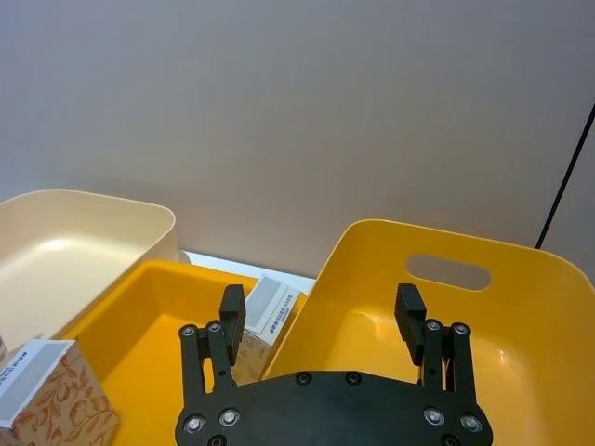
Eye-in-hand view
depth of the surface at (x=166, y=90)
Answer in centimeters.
40.4
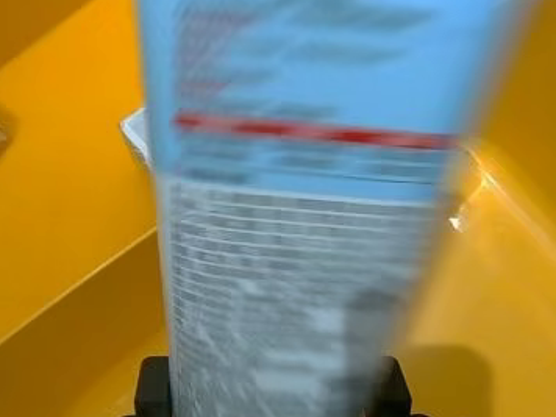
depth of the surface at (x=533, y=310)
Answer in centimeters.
32.3
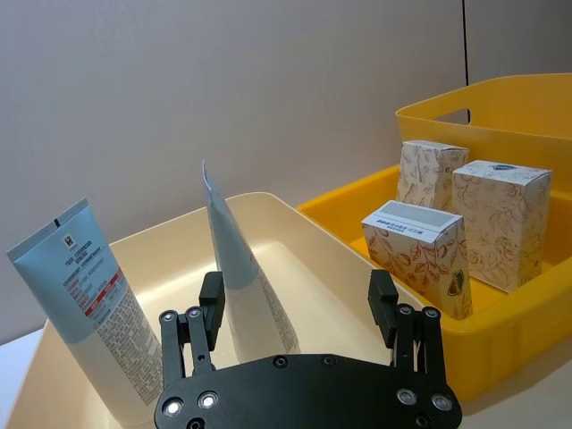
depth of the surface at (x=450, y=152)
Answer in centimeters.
34.6
